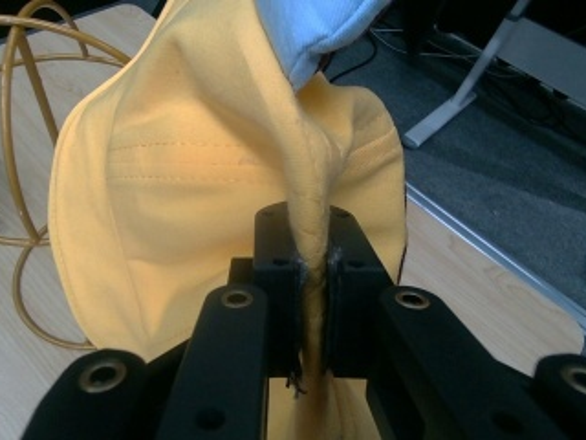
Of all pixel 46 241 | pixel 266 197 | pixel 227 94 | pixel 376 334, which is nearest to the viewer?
pixel 376 334

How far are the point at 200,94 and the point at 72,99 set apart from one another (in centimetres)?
47.6

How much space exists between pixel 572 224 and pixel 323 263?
1.640 meters

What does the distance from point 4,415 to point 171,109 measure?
1.037 feet

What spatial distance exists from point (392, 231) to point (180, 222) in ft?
0.264

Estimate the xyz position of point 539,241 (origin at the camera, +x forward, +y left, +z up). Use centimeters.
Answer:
(135.6, -79.8, -6.8)

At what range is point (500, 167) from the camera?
60.18 inches

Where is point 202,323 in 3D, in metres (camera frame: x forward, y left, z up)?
(0.065, 0.015, -0.017)

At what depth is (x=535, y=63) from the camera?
4.686 feet

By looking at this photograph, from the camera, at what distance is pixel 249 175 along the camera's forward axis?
0.126 metres

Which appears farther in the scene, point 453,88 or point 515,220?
point 453,88

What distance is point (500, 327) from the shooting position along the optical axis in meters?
0.438

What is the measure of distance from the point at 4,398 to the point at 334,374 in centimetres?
34.6

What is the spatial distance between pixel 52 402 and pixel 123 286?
0.122 metres

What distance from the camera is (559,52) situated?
1372 mm

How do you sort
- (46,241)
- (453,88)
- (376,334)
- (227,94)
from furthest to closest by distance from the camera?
(453,88), (46,241), (227,94), (376,334)

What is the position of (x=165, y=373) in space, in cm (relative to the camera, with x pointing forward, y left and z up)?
(6.3, 2.1, -2.5)

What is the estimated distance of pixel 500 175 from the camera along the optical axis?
1502 millimetres

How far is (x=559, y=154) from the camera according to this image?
1.640 metres

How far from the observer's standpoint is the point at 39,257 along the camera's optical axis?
1.231ft

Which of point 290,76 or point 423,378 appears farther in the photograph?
point 290,76

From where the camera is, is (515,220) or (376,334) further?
(515,220)

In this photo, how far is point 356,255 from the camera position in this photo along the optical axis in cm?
8.4
